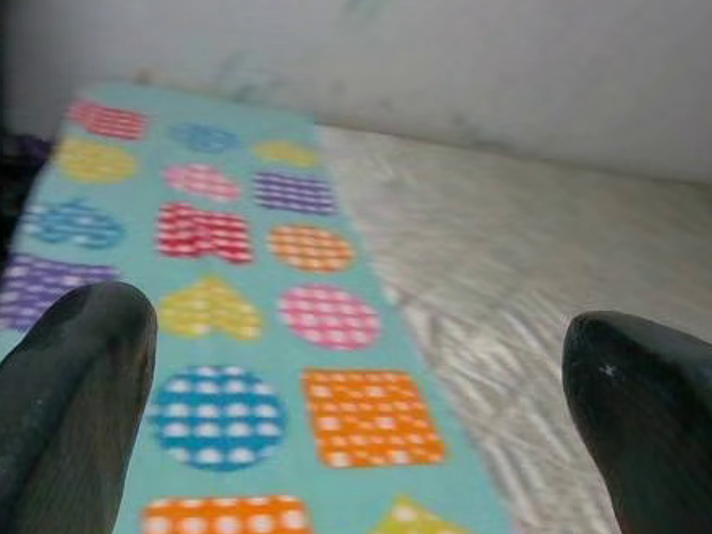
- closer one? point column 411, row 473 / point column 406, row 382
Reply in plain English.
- Point column 411, row 473 sits closer.
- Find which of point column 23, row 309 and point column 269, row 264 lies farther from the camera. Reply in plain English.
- Point column 269, row 264 is deeper.
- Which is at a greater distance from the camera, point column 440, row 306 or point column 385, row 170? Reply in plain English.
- Point column 385, row 170.
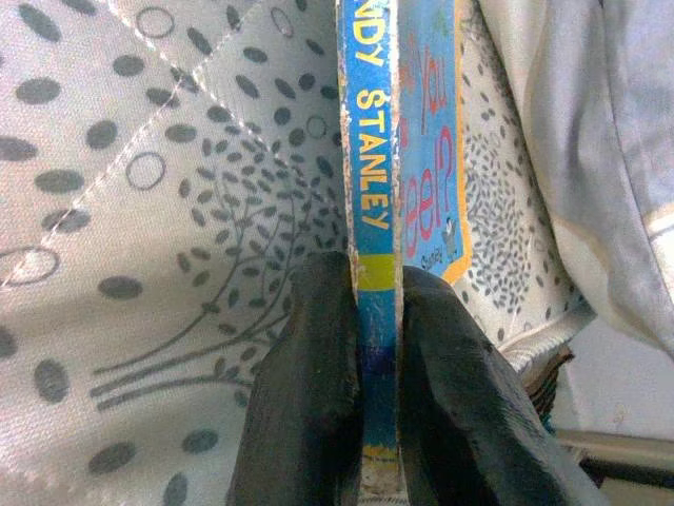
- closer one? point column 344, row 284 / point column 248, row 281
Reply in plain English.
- Point column 344, row 284 sits closer.
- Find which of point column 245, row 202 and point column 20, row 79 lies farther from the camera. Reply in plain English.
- Point column 245, row 202 is deeper.
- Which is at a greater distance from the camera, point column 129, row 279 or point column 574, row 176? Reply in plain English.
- Point column 574, row 176.
